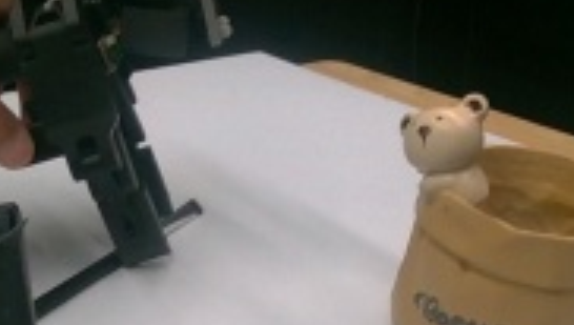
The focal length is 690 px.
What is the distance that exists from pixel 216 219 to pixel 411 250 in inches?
6.16

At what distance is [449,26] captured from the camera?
1.680 metres

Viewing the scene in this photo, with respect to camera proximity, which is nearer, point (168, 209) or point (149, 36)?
point (149, 36)

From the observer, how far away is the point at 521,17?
5.404 feet

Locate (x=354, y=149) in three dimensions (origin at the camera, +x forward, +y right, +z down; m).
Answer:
(0.485, 0.048, -0.009)

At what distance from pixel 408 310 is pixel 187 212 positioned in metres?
0.167

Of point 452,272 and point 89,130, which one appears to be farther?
point 89,130

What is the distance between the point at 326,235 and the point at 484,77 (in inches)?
58.99

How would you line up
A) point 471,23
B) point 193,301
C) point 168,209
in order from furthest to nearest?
point 471,23 → point 168,209 → point 193,301

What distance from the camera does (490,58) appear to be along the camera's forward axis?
1733 millimetres

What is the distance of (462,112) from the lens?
0.233 m

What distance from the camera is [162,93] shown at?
60.3 centimetres

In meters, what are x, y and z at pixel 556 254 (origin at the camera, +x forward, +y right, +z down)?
(0.208, 0.083, 0.028)

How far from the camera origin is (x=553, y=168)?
265 mm

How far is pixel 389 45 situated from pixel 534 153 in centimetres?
142.7

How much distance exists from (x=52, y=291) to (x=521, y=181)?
211 millimetres

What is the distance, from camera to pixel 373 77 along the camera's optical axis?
72.6 cm

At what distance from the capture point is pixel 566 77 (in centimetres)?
163.1

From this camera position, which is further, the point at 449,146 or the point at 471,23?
the point at 471,23

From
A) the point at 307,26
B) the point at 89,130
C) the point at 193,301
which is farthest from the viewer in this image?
the point at 307,26

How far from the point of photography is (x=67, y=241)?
1.189 feet

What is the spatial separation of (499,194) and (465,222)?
0.183ft

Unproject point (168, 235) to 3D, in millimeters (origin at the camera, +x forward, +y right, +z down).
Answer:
(368, -63, 39)
